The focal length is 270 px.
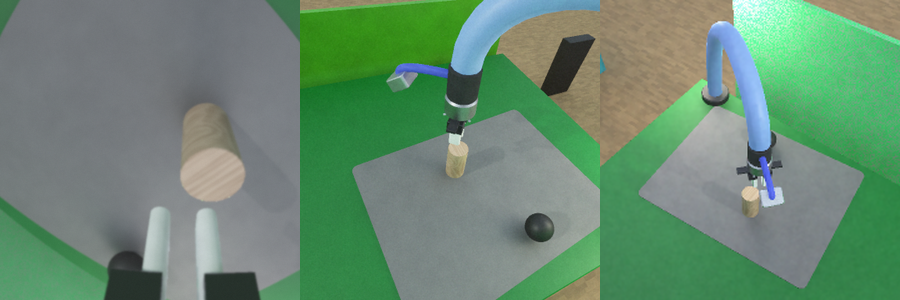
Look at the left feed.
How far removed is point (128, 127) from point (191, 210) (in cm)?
12.6

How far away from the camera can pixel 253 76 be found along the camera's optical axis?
22.0 cm

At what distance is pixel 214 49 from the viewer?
214 millimetres

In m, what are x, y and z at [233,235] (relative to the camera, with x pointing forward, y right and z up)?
(0.320, 0.107, -0.111)

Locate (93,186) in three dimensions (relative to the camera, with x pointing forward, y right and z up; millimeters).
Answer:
(307, -68, -43)

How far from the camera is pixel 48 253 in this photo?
0.583 m

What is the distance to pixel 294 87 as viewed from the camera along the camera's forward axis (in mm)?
218

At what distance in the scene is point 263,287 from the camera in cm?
37.8

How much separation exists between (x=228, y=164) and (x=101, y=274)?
33.8cm

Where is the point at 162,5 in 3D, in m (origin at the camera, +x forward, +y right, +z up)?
(0.202, 0.008, 0.122)

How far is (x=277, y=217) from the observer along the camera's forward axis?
29.7 centimetres

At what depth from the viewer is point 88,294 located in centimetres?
58.6

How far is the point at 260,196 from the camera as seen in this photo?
284 millimetres

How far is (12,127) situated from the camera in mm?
281
